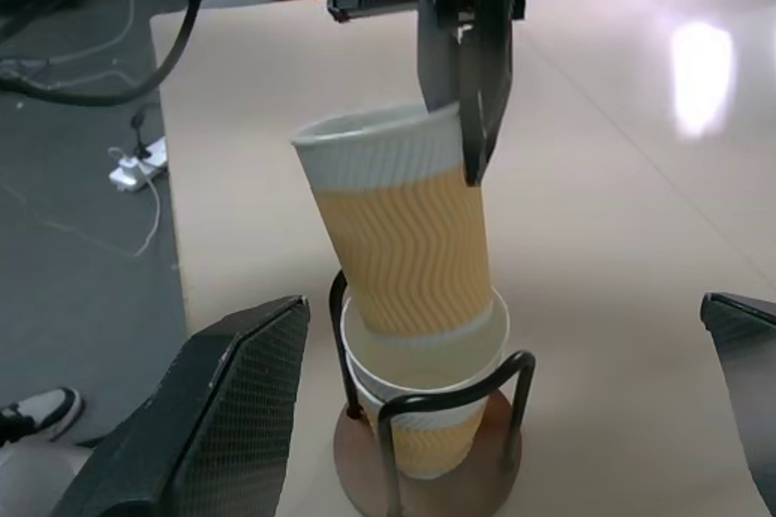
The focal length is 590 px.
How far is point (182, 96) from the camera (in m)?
0.566
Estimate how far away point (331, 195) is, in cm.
20.0
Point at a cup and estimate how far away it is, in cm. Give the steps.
Pixel: (403, 218)
Endpoints: (333, 244), (482, 203)
Size in the image = sqrt((482 - 333)^2 + (244 - 203)^2) = 155 px
Actual size: about 5.7 cm
Depth = focal length * actual size / size in the image = 590 * 5.7 / 155 = 21.7 cm
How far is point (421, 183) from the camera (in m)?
0.195
